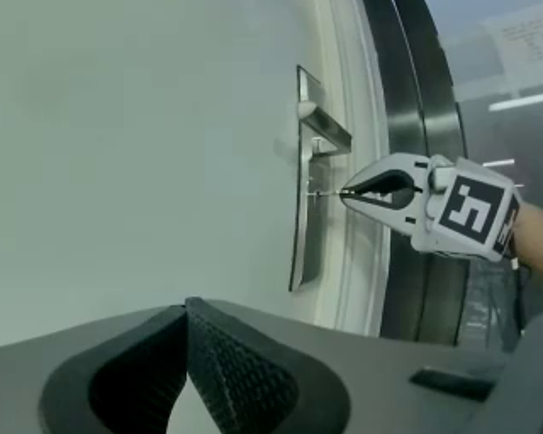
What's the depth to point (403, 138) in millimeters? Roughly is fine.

Roughly 665 mm.

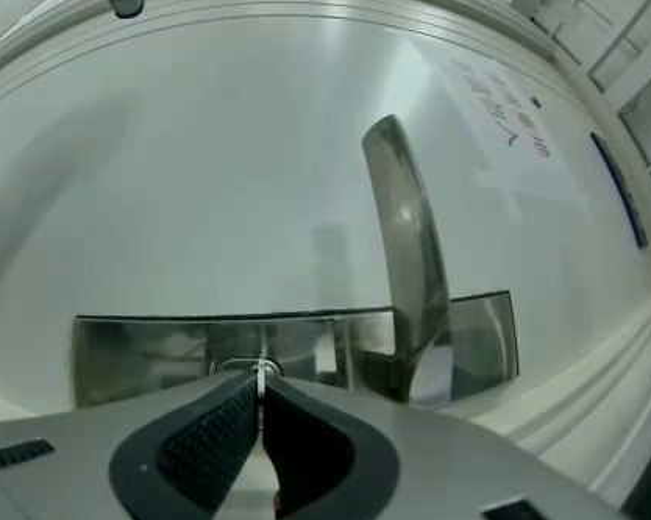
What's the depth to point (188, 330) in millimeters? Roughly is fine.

Roughly 125 mm.

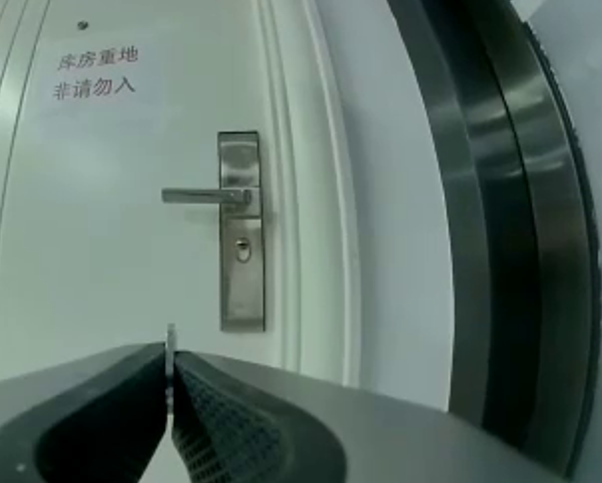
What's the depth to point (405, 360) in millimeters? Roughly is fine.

Roughly 512 mm.

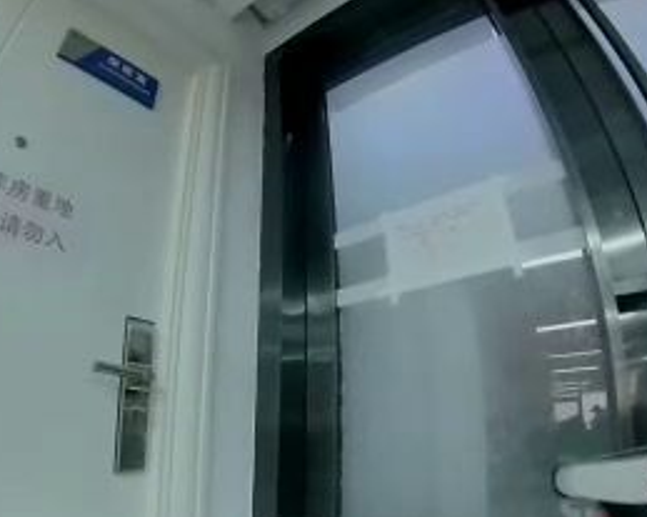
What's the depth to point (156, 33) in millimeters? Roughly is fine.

Roughly 1071 mm.

